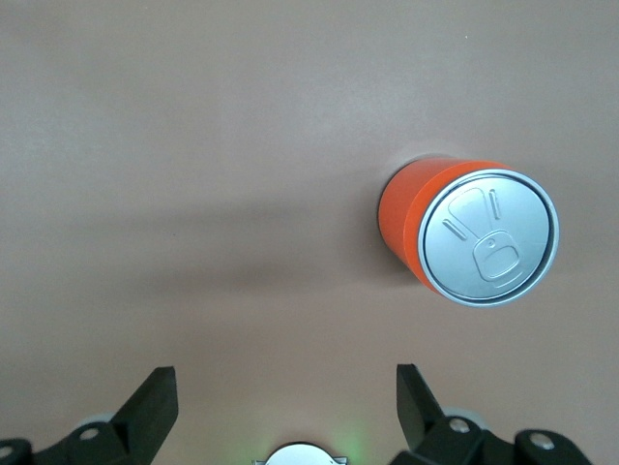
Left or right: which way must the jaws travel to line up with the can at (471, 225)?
Right
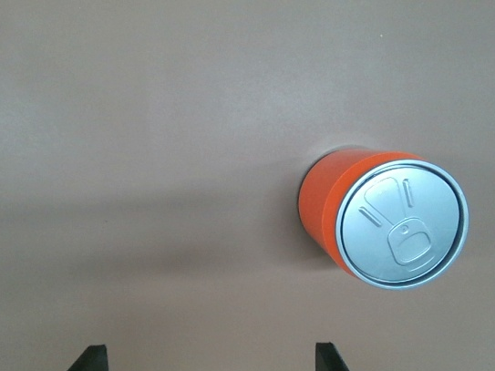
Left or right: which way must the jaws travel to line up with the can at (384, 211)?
Right
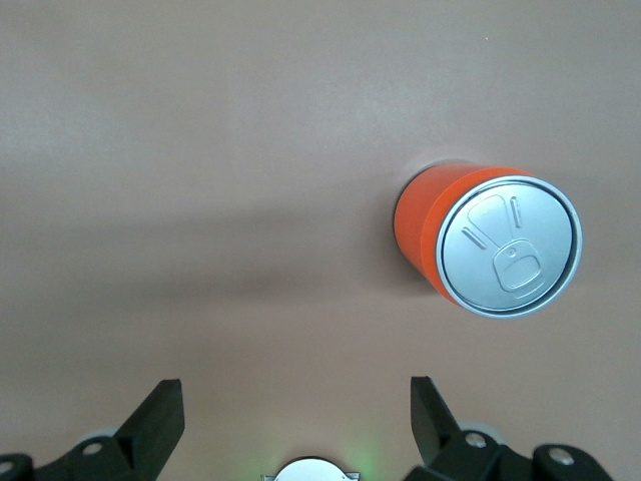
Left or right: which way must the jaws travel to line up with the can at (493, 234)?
Right
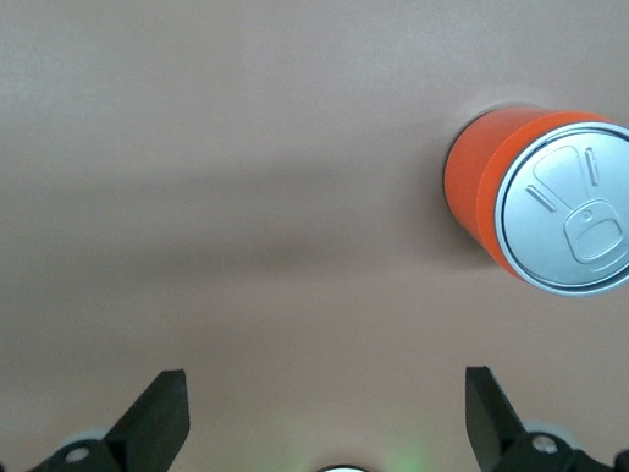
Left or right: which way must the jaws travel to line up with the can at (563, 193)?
Right
